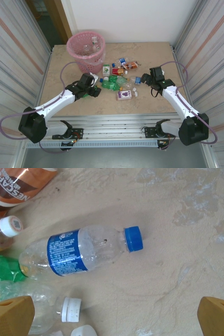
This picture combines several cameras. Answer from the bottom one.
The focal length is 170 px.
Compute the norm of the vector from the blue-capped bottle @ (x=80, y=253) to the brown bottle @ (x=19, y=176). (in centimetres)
approx. 15.1 cm
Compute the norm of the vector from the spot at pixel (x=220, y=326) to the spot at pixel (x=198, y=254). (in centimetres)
approx. 14.8 cm
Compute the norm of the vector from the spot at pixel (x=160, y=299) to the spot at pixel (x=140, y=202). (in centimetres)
approx. 13.6 cm
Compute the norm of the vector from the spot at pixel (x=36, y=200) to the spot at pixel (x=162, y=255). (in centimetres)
approx. 22.9 cm
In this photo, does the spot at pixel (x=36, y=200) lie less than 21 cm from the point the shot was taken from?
no
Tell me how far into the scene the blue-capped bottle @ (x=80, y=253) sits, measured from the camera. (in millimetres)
approx. 191 mm
